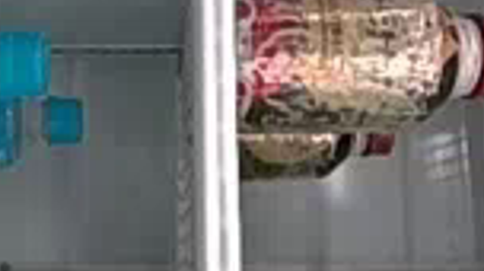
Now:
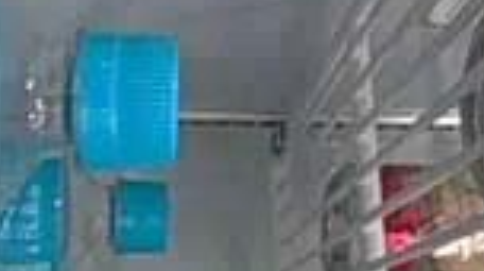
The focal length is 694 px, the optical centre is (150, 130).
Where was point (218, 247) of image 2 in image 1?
[140, 140]
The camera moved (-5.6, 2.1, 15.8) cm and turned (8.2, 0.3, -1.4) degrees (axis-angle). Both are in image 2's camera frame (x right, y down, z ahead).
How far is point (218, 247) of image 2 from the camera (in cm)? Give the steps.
In image 1: (140, 140)
Lens distortion: small
Without the rotation = (140, 140) rotated by (-8.2, -0.3, 1.4) degrees = (135, 240)
Disparity in x = 135 − 218 = -83 px
Pixels from centre = 135 − 150 = -15 px
Depth = (focal length × move right − pixels from centre × move ahead) ÷ disparity = (694 × (-5.6) − (-15) × 15.8) ÷ (-83) = (-3886.4 − (-237)) ÷ (-83) = -3649.4 ÷ (-83) = 44.0 cm
